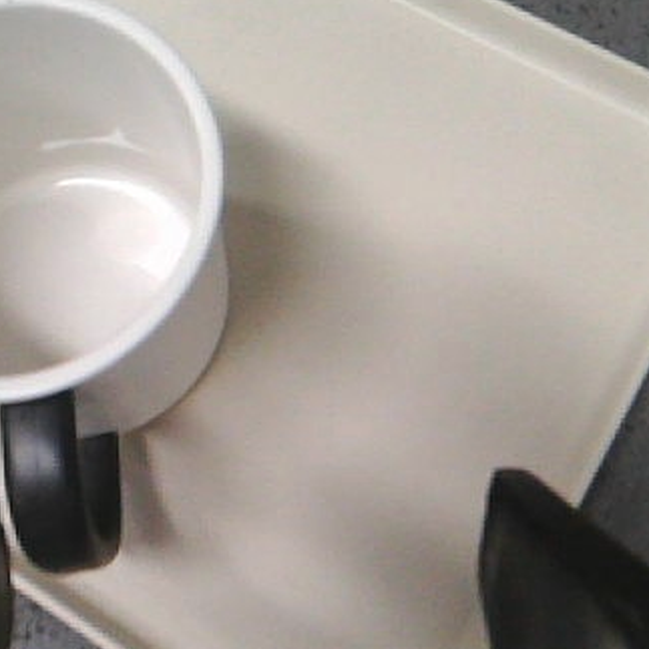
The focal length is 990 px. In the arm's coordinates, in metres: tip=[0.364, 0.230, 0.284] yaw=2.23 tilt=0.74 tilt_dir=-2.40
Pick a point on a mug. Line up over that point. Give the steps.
Mug: pixel (1, 213)
Spot straight below the gripper: (307, 628)
Gap right in the image ≈ -0.087 m
Gap up in the image ≈ 0.121 m
Image right, in the arm's axes = (cos(yaw), sin(yaw)) = (cos(2.23), sin(2.23)) = (-0.612, 0.790)
Image up, in the arm's axes = (-sin(yaw), cos(yaw)) = (-0.790, -0.612)
Move = gap right × image right + gap up × image up = -0.087 × (-0.612, 0.790) + 0.121 × (-0.790, -0.612) = (-0.042, -0.143) m
Target = tip + move = (0.364, 0.230) + (-0.042, -0.143) = (0.322, 0.087) m
Distance to move = √((-0.042)² + (-0.143)²) = 0.149 m
Already lined up (within 0.02 m)? 0.149 ≥ 0.02, so no
